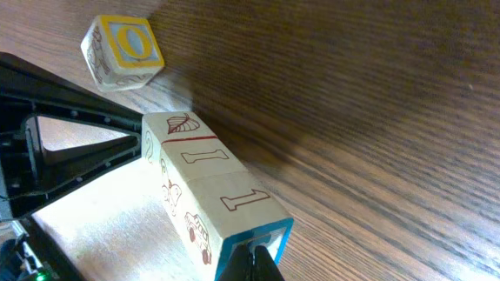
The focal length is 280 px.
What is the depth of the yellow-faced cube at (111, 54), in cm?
16.2
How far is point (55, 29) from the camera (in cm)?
25.2
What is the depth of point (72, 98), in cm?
12.8
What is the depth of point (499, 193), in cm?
8.8
